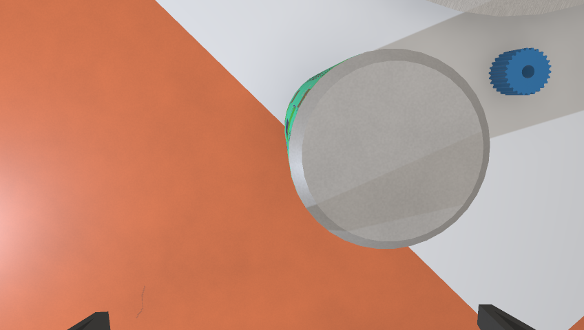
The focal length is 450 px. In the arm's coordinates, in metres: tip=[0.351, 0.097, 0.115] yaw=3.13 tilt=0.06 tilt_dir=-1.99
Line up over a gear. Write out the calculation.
Gear: pixel (512, 72)
Going straight down, the gripper lands at: (285, 194)
Error right in the image: about 0.123 m
Error up in the image: about 0.068 m
Image right, in the arm's axes = (cos(yaw), sin(yaw)) = (cos(3.13), sin(3.13)) = (-1.000, 0.012)
Image up, in the arm's axes = (-sin(yaw), cos(yaw)) = (-0.012, -1.000)
Move = error right * image right + error up * image up = 0.123 * (-1.000, 0.012) + 0.068 * (-0.012, -1.000) = (-0.124, -0.067) m
New position = tip + move = (0.351, 0.097) + (-0.124, -0.067) = (0.227, 0.030) m
Distance to move = sqrt((-0.124)^2 + (-0.067)^2) = 0.141 m
Lined up before moving (within 0.02 m)? 0.141 >= 0.02, so no
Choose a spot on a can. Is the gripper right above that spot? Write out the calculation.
Can: pixel (387, 147)
Going straight down, the gripper lands at: (285, 194)
Error right in the image: about 0.032 m
Error up in the image: about 0.042 m
Image right, in the arm's axes = (cos(yaw), sin(yaw)) = (cos(3.13), sin(3.13)) = (-1.000, 0.012)
Image up, in the arm's axes = (-sin(yaw), cos(yaw)) = (-0.012, -1.000)
Move = error right * image right + error up * image up = 0.032 * (-1.000, 0.012) + 0.042 * (-0.012, -1.000) = (-0.033, -0.042) m
New position = tip + move = (0.351, 0.097) + (-0.033, -0.042) = (0.318, 0.055) m
Distance to move = sqrt((-0.033)^2 + (-0.042)^2) = 0.053 m
Lined up (within 0.02 m)? 0.053 >= 0.02, so no
